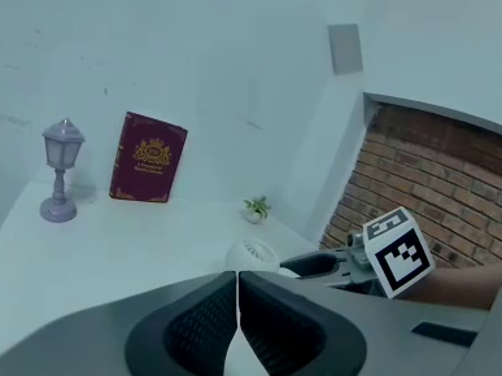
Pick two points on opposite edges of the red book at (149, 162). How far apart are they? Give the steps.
Actual span ≈ 15.4 cm
Edge pixels: (117, 154), (175, 169)
Span in the image = √((175 - 117)² + (169 - 154)²) = 60 px
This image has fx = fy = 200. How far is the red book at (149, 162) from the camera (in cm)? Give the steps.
Depth = focal length · actual span / span in the image = 200 · 15.4 / 60 = 51.3 cm
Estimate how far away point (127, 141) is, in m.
0.43
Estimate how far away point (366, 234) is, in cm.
21.4
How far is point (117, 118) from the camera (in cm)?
43.6
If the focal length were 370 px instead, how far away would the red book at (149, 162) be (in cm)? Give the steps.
Depth = focal length · actual span / span in the image = 370 · 15.4 / 60 = 95.0 cm
